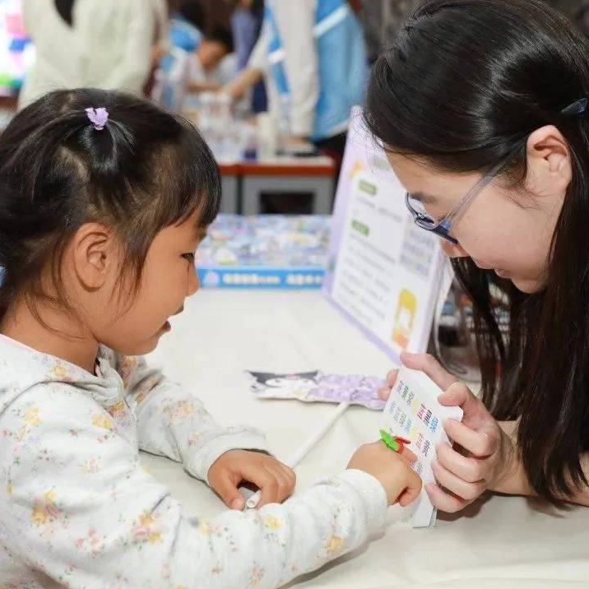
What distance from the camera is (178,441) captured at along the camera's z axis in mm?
1002

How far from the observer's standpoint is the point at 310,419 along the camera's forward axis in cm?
112

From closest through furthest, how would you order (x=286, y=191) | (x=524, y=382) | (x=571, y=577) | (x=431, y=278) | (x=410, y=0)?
(x=571, y=577) < (x=524, y=382) < (x=431, y=278) < (x=286, y=191) < (x=410, y=0)

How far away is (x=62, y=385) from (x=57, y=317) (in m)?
0.10

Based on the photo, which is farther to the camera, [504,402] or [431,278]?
[431,278]

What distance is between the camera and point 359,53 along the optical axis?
359 cm

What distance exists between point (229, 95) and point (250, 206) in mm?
976

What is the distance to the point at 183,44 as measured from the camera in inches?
194

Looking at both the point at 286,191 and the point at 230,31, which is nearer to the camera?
the point at 286,191

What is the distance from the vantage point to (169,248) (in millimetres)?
857

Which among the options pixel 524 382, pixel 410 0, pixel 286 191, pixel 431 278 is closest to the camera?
pixel 524 382

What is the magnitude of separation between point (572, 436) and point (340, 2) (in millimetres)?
2900

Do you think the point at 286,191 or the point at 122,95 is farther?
the point at 286,191

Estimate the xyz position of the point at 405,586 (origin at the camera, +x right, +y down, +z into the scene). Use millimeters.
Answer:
(99, 261, 750)

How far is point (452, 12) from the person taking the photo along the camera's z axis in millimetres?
825

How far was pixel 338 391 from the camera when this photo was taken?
3.89ft

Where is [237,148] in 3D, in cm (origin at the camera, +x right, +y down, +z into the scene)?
(-22, -56, 324)

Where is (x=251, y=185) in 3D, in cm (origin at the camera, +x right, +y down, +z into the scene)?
(-16, -40, 311)

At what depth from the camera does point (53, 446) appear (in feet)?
2.35

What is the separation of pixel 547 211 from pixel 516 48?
6.4 inches

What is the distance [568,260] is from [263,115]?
2.76 m

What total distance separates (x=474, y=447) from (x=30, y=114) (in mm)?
561

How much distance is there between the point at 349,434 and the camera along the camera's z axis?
42.2 inches
